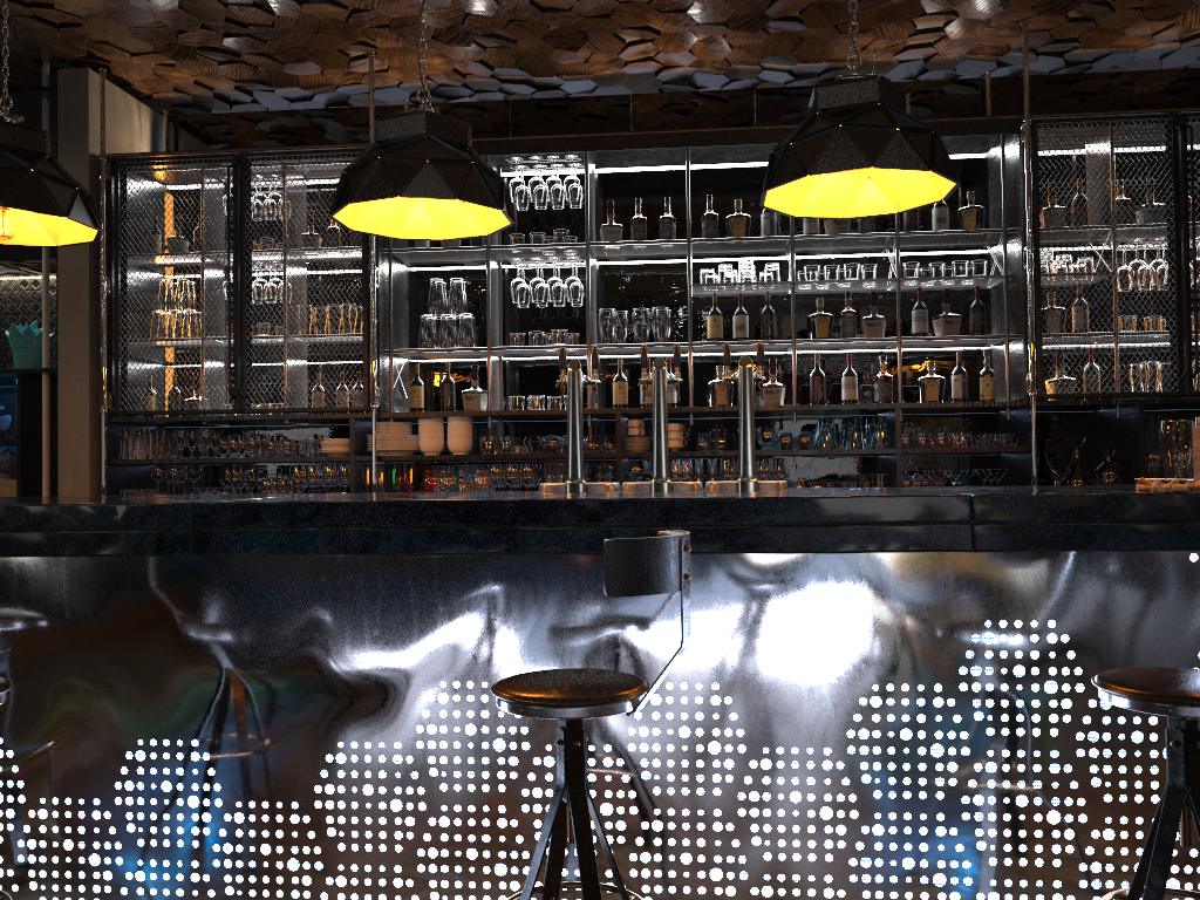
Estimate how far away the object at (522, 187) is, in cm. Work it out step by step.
Opposite edges: (519, 165), (524, 210)
True size: about 26.7 cm
Size in pixels = sqrt((524 - 519)^2 + (210 - 165)^2) = 45 px
Focal length: about 1040 px
Depth = focal length * true size / size in pixels = 1040 * 26.7 / 45 = 617.1 cm
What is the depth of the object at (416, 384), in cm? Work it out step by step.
Opposite edges: (416, 364), (416, 411)
True size: about 27.5 cm
Size in pixels = 411 - 364 = 47 px
Depth = focal length * true size / size in pixels = 1040 * 27.5 / 47 = 608.5 cm
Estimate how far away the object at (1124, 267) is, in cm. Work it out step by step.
Opposite edges: (1123, 246), (1123, 293)
True size: about 25.8 cm
Size in pixels = 293 - 246 = 47 px
Depth = focal length * true size / size in pixels = 1040 * 25.8 / 47 = 570.9 cm
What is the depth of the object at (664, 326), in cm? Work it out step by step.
Opposite edges: (663, 306), (663, 342)
True size: about 21.0 cm
Size in pixels = 342 - 306 = 36 px
Depth = focal length * true size / size in pixels = 1040 * 21.0 / 36 = 606.7 cm
